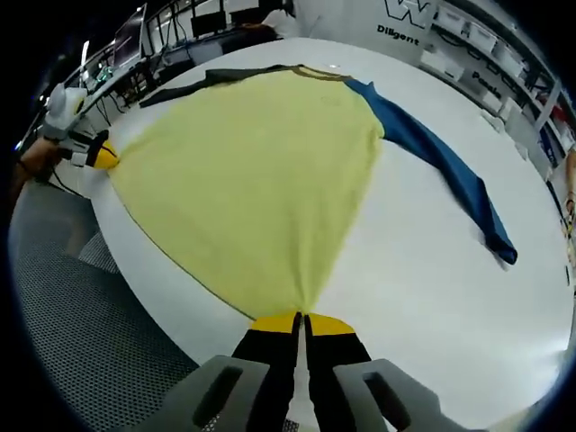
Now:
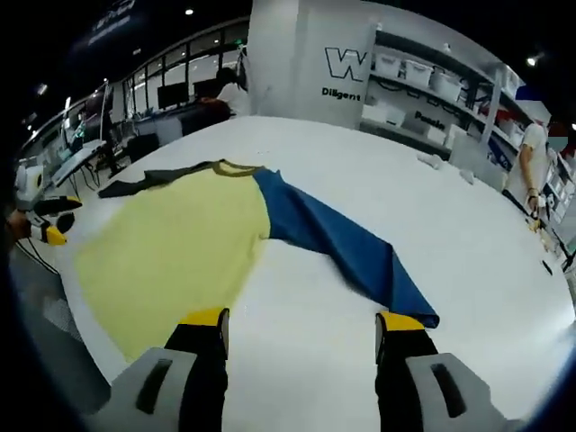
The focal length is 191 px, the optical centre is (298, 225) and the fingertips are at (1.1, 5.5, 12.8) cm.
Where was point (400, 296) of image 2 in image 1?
[496, 222]
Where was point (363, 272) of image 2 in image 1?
[468, 193]
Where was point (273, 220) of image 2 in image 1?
[384, 124]
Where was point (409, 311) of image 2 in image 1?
[502, 239]
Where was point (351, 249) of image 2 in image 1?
[457, 169]
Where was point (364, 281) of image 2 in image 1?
[472, 201]
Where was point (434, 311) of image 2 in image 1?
[513, 246]
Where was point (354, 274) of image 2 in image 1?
[464, 192]
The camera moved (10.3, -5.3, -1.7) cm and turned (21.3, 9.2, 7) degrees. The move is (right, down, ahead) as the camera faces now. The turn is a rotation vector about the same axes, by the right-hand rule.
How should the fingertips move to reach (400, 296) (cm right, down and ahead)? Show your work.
Same point in image 1: (496, 222)
Lens distortion: too large to triangulate
Depth by eye: about 19.0 cm
Right of the camera: about 12.0 cm
Down from the camera: about 8.3 cm
Offset = (right, down, depth) - fingertips = (12.0, 8.3, 19.0) - (1.1, 5.5, 12.8) = (10.9, 2.8, 6.2) cm
Would the fingertips close on that exact spot? no
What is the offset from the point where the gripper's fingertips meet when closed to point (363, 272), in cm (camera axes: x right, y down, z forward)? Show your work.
Same point in image 1: (468, 193)
Lens distortion: too large to triangulate
Depth by eye: about 22.4 cm
Right of the camera: about 8.1 cm
Down from the camera: about 5.9 cm
Offset = (right, down, depth) - fingertips = (8.1, 5.9, 22.4) - (1.1, 5.5, 12.8) = (7.0, 0.4, 9.6) cm
Would the fingertips close on that exact spot? no
